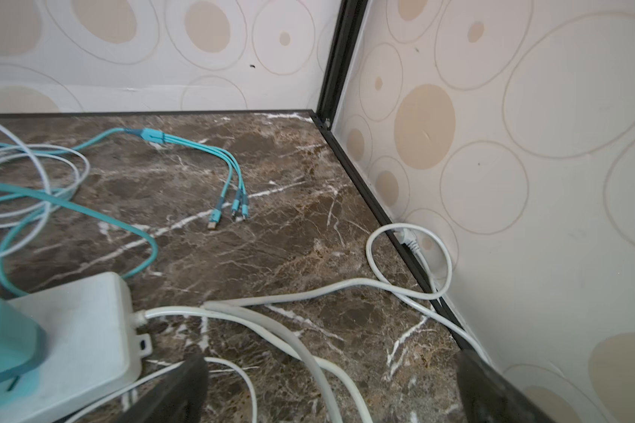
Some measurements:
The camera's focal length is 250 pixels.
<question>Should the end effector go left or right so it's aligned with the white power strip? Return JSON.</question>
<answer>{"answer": "left"}</answer>
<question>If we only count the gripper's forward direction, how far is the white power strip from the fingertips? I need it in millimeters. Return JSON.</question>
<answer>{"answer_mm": 73}</answer>
